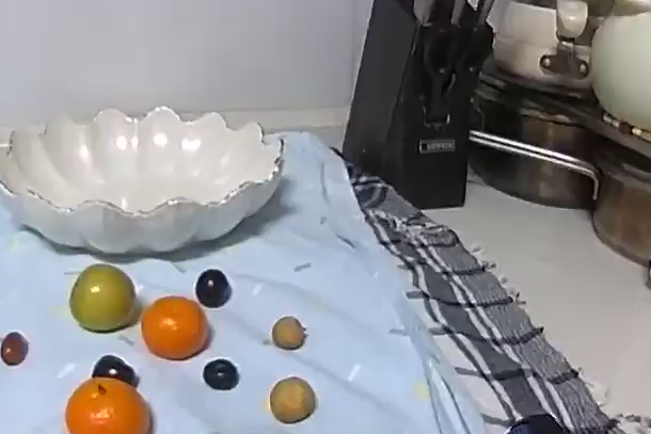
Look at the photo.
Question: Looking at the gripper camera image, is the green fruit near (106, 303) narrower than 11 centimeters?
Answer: Yes

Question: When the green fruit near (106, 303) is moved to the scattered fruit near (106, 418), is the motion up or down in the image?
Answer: Down

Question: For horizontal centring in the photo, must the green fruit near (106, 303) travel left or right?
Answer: Right

